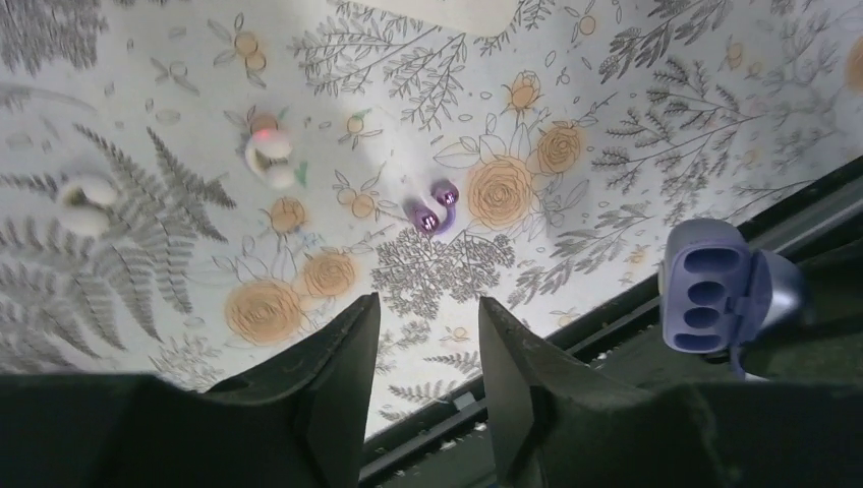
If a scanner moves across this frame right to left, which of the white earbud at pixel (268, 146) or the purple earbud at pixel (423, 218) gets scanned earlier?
the purple earbud

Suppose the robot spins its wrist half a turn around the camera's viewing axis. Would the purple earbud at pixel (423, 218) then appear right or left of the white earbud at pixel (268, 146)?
left

